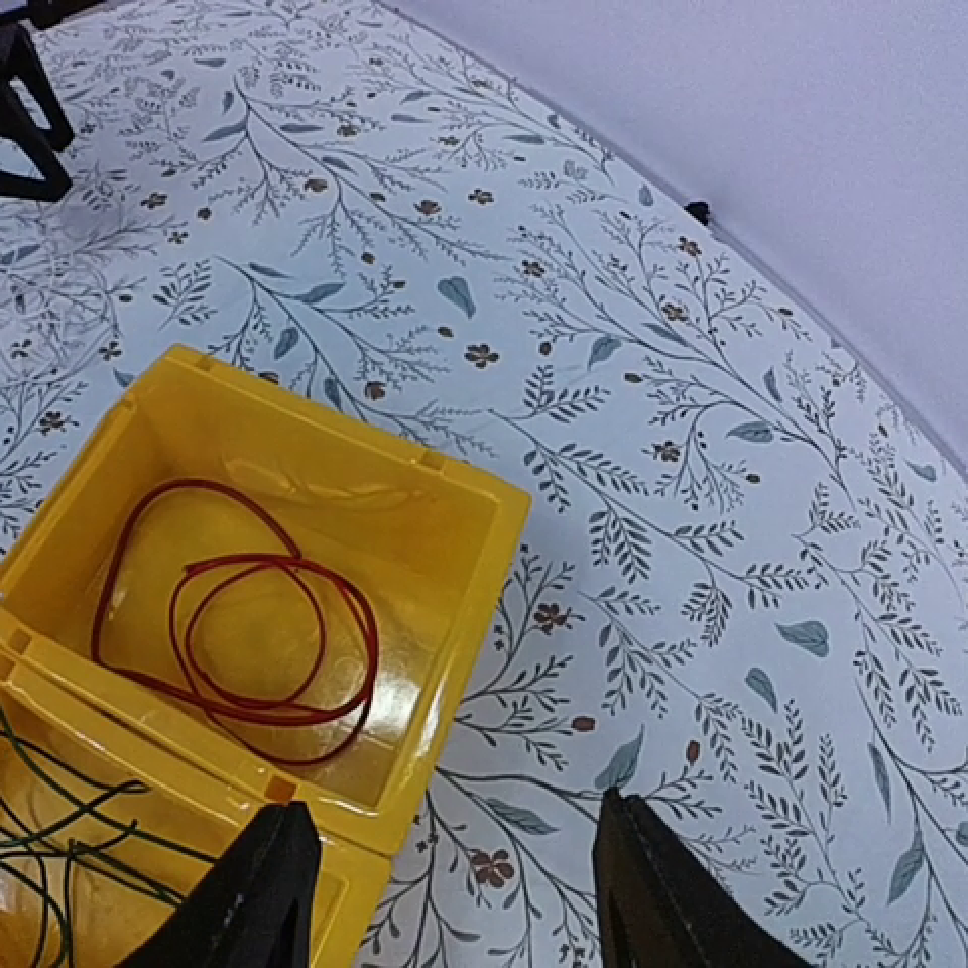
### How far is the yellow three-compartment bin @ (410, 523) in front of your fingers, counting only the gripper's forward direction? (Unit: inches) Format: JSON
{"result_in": 6.1}

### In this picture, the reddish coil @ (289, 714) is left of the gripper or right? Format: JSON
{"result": "left"}

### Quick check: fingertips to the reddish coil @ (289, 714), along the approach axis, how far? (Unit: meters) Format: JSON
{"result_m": 0.121}

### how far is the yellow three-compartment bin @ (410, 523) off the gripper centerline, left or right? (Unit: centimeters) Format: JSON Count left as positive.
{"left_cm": 1.2}

